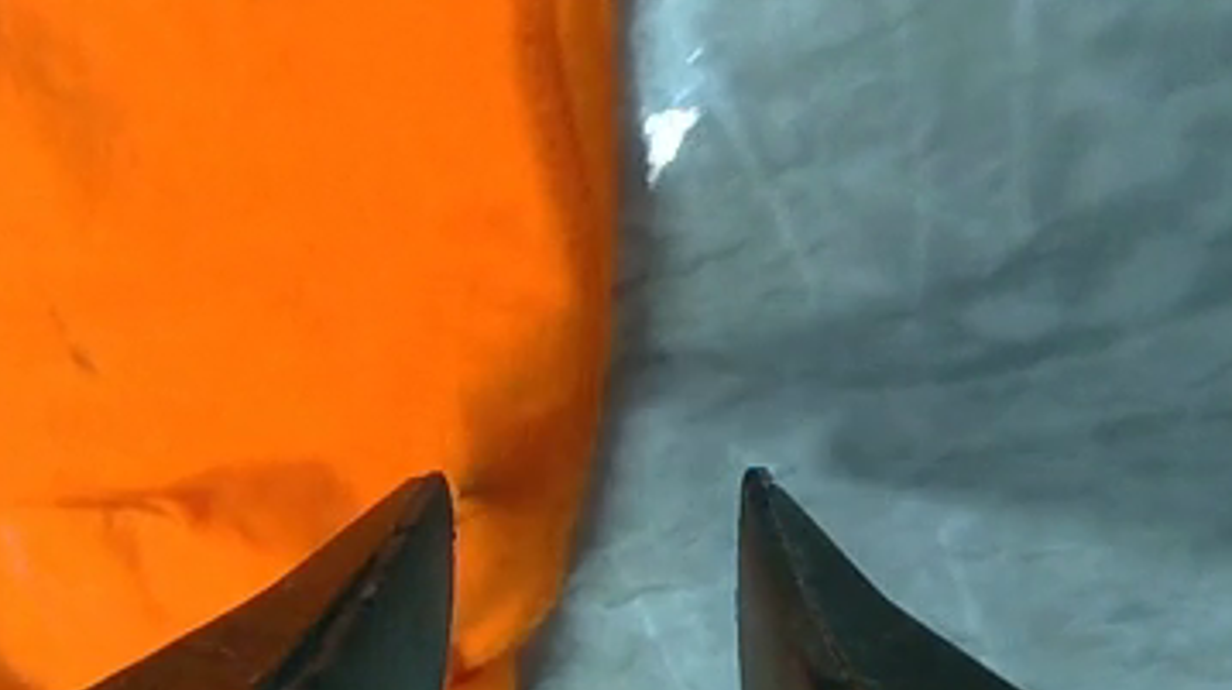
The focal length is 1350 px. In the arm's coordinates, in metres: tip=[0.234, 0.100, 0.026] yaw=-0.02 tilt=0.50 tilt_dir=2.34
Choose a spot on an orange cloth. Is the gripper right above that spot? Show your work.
Orange cloth: at (29, 46)
Spot straight below the gripper: (649, 427)
Error right in the image ≈ -0.080 m
Error up in the image ≈ 0.039 m
Image right, in the arm's axes = (cos(yaw), sin(yaw)) = (cos(-0.02), sin(-0.02)) = (1.000, -0.020)
Image up, in the arm's axes = (-sin(yaw), cos(yaw)) = (0.020, 1.000)
Move = error right × image right + error up × image up = -0.080 × (1.000, -0.020) + 0.039 × (0.020, 1.000) = (-0.079, 0.041) m
Goal = tip + move = (0.234, 0.100) + (-0.079, 0.041) = (0.155, 0.141) m
Length of the move = √((-0.079)² + 0.041²) = 0.089 m
Lined up (within 0.02 m)? 0.089 ≥ 0.02, so no
